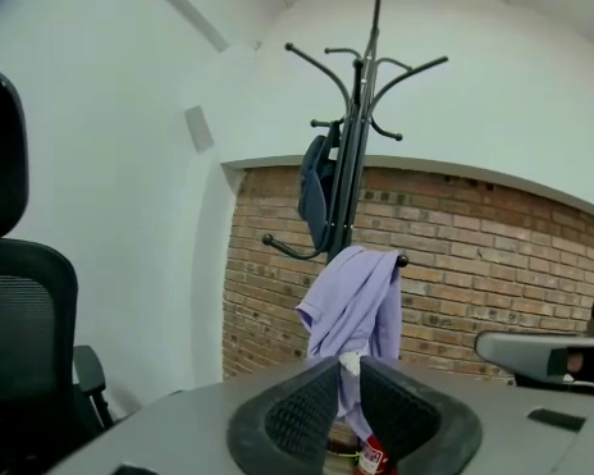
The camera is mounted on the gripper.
> What's the spatial distance between point (x=240, y=264) and the garment located at (x=352, y=304)? It may not be in the frame, in which case answer "None".
86.9 cm
> Estimate the camera's range to point (x=247, y=219).
105.0 cm
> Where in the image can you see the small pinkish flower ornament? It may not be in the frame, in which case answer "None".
None
